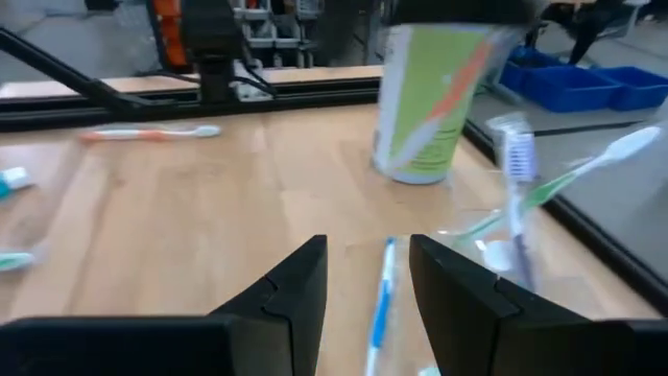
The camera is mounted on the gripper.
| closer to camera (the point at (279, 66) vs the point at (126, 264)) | point at (126, 264) |
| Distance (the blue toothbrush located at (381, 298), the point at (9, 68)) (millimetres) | 3359 |
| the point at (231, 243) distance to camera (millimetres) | 335 |
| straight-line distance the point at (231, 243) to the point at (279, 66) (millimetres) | 1947 |
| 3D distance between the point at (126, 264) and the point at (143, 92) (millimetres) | 344 |
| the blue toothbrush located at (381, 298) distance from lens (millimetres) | 290 |
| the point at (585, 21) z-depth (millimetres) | 2621 |
